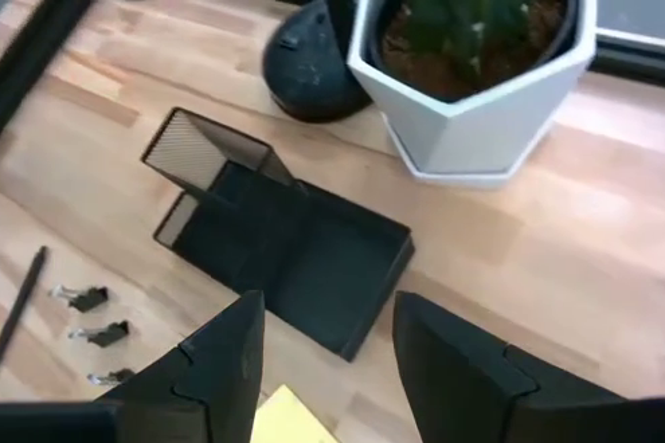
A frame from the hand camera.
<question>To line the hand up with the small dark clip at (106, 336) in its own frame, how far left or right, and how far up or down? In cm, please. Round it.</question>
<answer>left by 19 centimeters, then down by 17 centimeters</answer>
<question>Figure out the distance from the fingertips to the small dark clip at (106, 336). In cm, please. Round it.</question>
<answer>36 centimeters</answer>
